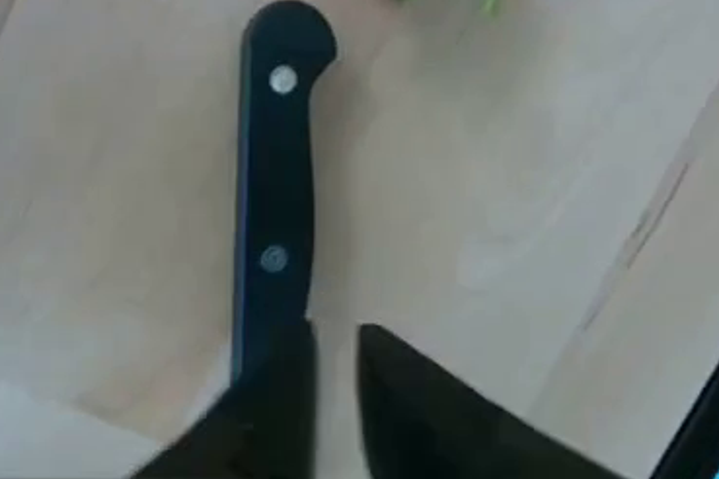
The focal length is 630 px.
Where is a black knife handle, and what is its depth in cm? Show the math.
Position in the image: (289, 37)
Endpoints: (238, 188), (312, 191)
Size in the image = √((312 - 238)² + (191 - 188)²) = 74 px
Actual size ≈ 1.7 cm
Distance from the camera = focal length × actual size / size in the image = 630 × 1.7 / 74 = 14.5 cm
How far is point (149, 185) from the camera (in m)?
0.15
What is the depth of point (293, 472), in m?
0.06
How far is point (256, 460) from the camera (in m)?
0.06
